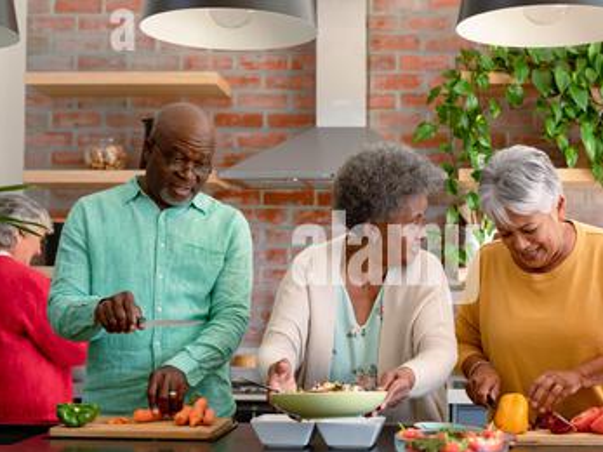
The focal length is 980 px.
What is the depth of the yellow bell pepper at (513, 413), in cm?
219.5
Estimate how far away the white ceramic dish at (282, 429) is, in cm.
204.1
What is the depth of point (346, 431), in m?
2.010
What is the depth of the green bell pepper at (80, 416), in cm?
222.3
